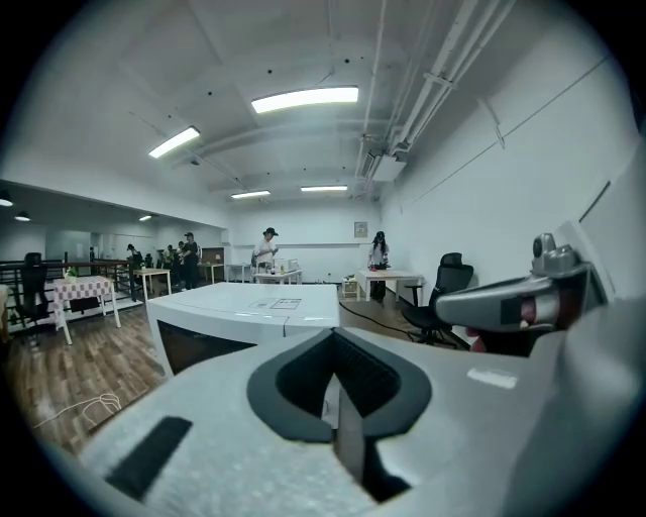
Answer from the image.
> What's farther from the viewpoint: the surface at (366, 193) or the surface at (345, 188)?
surface at (366, 193)
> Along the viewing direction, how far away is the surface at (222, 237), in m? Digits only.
5.02
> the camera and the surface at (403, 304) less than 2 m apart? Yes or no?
No.
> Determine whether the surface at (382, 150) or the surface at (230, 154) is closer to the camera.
surface at (382, 150)
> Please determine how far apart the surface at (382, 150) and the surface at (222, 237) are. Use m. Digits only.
5.71
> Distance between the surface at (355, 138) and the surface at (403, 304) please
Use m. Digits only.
3.57
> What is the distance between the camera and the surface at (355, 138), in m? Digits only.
2.57
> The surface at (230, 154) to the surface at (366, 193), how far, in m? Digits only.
4.07
